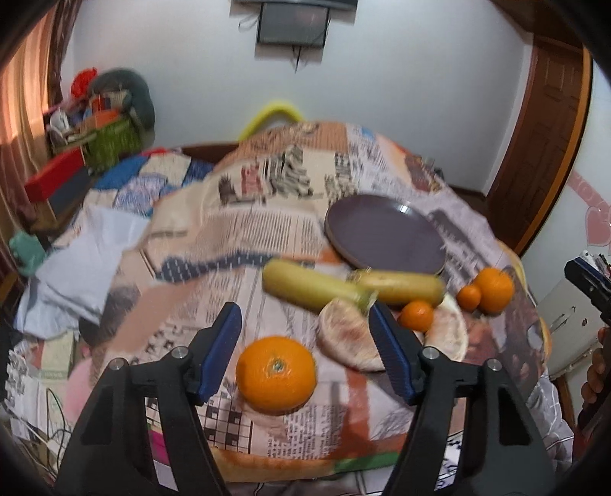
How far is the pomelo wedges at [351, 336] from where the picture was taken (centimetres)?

19.0 centimetres.

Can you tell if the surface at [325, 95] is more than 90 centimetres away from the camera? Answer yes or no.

Yes.

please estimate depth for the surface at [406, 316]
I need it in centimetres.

21.3 centimetres.

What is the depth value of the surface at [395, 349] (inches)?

2.9 inches.

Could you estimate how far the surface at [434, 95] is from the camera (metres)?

1.286 metres.

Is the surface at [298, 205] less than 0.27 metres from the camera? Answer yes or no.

No.

